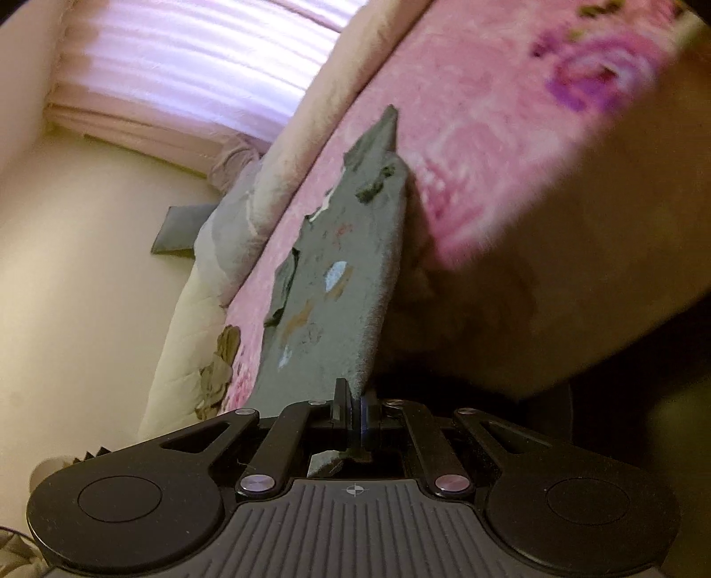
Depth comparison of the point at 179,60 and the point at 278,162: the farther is the point at 179,60.
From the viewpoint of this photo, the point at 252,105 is 161.1 cm away.
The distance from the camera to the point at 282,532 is 4.2 cm.
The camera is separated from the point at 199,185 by 199.5 cm.
